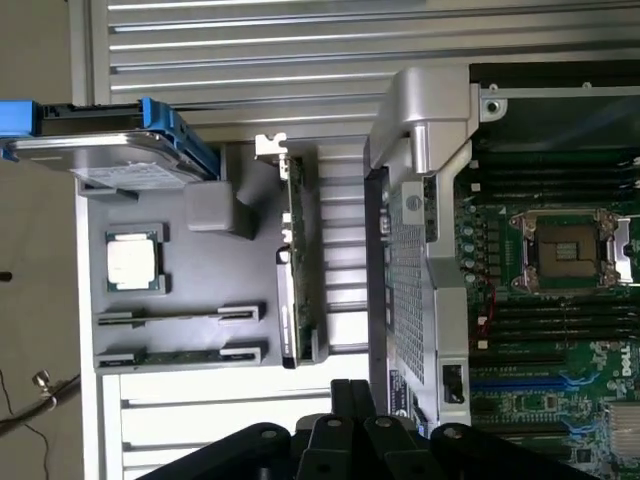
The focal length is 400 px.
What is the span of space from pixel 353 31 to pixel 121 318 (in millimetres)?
344

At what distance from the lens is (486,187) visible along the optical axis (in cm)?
35.5

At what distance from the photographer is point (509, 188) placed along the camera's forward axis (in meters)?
0.355

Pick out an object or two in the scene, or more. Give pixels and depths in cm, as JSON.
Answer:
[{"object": "single grey tray", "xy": [204, 275], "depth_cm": 36.6}, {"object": "computer case", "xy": [420, 150], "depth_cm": 21.3}]

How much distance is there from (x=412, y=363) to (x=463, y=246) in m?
0.137

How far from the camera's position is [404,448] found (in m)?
0.093

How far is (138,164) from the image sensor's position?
0.267 metres

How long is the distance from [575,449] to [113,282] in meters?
0.440

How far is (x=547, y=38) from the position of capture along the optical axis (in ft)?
1.249

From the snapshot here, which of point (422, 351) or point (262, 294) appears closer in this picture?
point (422, 351)

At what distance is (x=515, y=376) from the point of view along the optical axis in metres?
0.350

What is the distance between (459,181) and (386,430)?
11.56 inches

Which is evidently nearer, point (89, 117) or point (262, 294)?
point (89, 117)

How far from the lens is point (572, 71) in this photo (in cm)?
20.6

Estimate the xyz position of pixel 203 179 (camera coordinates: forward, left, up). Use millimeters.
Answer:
(327, 96, 54)

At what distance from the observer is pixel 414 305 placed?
247 millimetres

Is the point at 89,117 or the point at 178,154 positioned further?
the point at 178,154

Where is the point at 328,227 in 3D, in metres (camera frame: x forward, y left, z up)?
(0.375, -0.009, 0.016)
